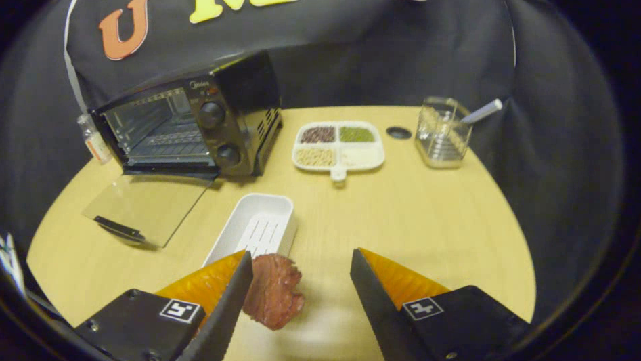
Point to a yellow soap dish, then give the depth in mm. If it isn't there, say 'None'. None
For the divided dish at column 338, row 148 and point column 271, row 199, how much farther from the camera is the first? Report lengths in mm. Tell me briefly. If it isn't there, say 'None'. by 119 mm
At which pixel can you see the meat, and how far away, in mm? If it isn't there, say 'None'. column 273, row 290, 131 mm
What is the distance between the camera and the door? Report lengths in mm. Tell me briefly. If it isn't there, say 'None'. The camera is 317 mm from the door.
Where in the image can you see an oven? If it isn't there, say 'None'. column 188, row 121
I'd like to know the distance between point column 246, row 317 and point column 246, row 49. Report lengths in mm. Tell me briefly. Close to 695 mm.
